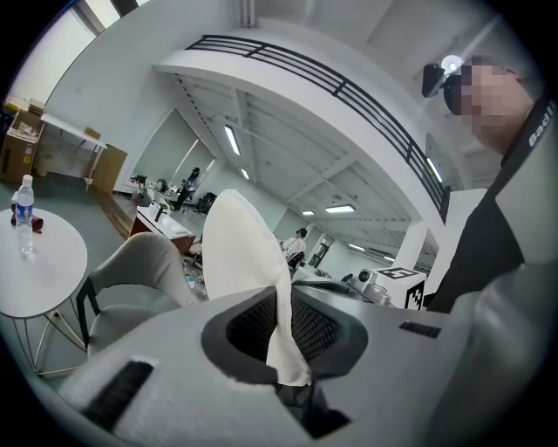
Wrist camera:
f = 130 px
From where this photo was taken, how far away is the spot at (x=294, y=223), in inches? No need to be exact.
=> 198 inches from the camera.
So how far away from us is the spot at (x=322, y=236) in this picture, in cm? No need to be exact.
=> The camera is 505 centimetres from the spot at (x=322, y=236).
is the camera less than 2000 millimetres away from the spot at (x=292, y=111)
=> yes
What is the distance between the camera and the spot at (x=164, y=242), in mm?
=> The depth is 516 millimetres.
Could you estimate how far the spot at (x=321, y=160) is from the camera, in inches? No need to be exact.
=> Its depth is about 89 inches.
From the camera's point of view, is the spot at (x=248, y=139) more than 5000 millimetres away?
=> no
